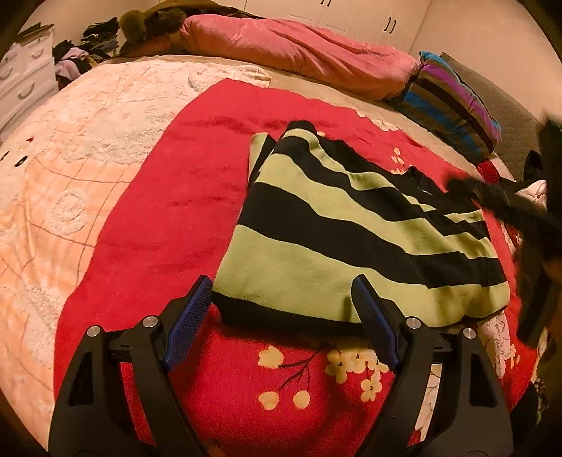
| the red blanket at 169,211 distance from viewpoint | 17.1 centimeters |
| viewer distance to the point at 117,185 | 17.6 centimeters |
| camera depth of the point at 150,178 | 18.7 centimeters |
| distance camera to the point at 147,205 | 16.8 centimeters |
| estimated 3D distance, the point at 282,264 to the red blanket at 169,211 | 11.4 centimeters |
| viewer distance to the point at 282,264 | 12.4 centimeters |
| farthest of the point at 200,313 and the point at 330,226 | the point at 330,226 |
